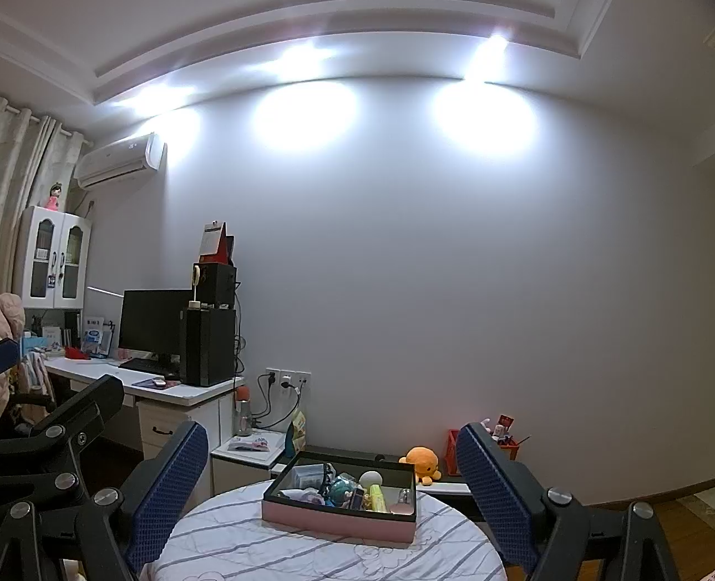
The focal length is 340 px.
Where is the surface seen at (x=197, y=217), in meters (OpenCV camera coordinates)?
(-0.943, -0.464, 1.869)

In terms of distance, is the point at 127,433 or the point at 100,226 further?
the point at 100,226

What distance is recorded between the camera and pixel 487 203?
1.666 metres

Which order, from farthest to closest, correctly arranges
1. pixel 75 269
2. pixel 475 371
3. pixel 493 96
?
pixel 75 269 > pixel 493 96 > pixel 475 371

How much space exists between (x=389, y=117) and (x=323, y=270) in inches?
38.13

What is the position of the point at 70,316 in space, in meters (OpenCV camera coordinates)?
(-2.132, 0.112, 1.889)

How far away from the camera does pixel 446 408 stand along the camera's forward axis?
1585 mm

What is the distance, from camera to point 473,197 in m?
1.679

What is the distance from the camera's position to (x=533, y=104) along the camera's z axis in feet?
5.530

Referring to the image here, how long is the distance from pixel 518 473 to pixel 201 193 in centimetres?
215.3

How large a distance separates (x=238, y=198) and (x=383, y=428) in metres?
1.479

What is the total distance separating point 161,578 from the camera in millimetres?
279

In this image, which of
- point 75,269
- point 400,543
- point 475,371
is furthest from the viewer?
point 75,269

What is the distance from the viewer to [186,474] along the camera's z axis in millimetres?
85

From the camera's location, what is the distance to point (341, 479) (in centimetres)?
60.8

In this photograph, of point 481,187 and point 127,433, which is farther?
point 127,433

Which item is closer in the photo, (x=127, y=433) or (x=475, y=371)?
(x=475, y=371)

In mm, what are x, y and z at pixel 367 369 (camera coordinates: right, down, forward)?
(51, 387, 1650)

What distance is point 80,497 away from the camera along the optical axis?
0.056m

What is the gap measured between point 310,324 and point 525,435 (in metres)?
1.274

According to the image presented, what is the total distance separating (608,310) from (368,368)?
54.59 inches

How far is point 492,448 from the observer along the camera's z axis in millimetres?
108

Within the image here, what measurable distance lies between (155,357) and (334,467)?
1.517 meters
